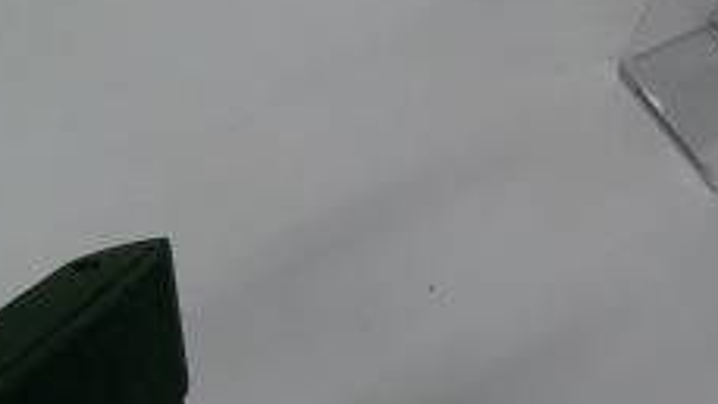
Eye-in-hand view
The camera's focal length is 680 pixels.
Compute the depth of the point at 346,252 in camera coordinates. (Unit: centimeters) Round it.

19

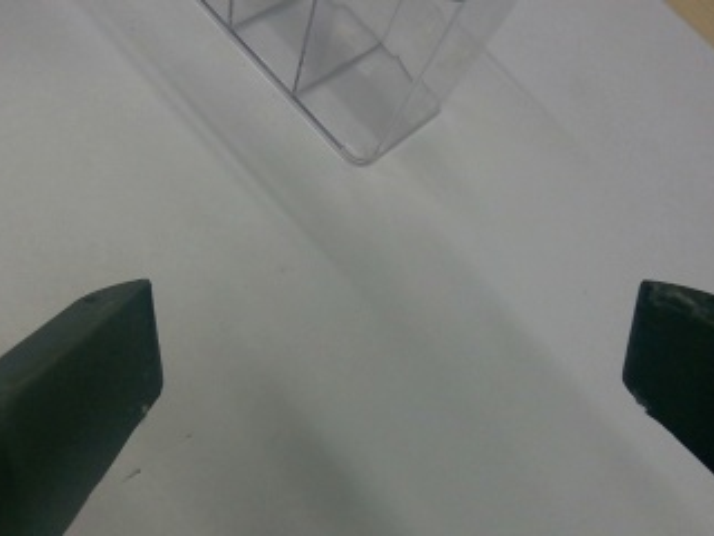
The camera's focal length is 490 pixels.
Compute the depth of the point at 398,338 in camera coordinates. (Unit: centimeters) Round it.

19

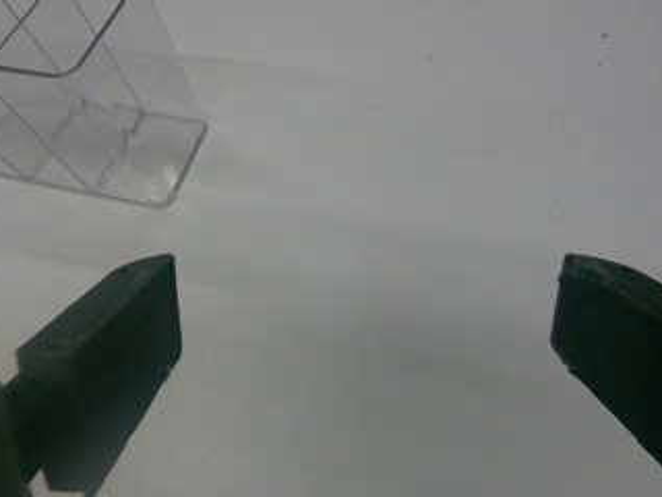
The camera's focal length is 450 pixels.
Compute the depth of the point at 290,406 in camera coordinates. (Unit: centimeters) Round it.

18

